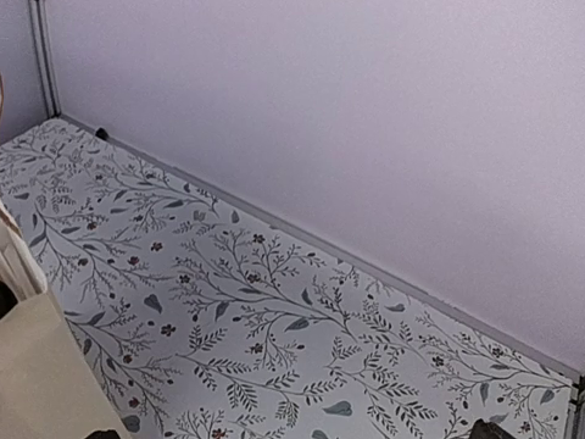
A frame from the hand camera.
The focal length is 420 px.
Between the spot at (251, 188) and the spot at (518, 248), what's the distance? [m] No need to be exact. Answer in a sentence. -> Going straight from the spot at (251, 188) to the spot at (518, 248) covers 0.40 meters.
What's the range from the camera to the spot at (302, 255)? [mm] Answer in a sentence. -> The spot at (302, 255) lies at roughly 580 millimeters from the camera.
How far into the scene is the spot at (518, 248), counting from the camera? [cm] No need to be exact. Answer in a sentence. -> Measured from the camera, the spot at (518, 248) is 45 centimeters away.
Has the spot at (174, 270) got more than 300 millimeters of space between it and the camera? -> Yes.
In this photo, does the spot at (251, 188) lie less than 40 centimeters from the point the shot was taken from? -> No.
